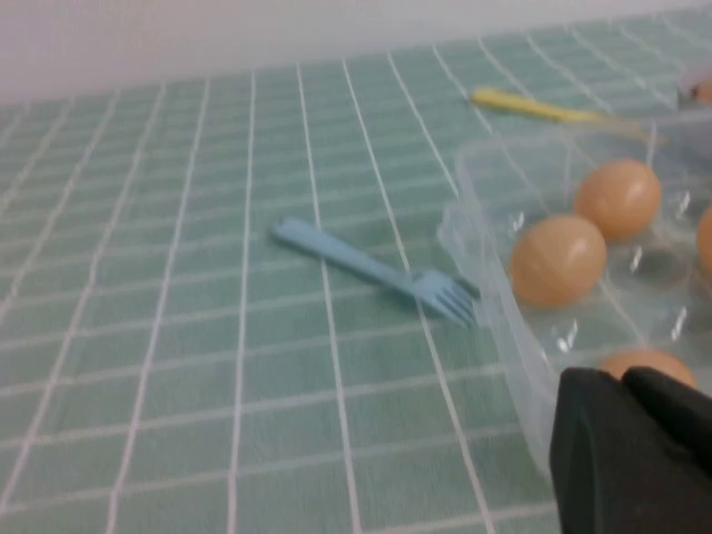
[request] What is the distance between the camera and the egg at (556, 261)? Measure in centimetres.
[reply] Maybe 32.7 centimetres.
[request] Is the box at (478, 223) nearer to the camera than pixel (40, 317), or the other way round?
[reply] The box at (478, 223), by the look of it.
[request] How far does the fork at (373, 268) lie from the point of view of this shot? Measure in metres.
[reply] Roughly 0.397 metres from the viewpoint.
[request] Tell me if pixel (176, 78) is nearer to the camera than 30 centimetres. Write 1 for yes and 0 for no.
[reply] 0
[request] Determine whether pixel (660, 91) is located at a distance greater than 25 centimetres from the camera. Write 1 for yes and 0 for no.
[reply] 1
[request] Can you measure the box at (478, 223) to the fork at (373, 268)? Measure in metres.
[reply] About 0.102 metres apart.
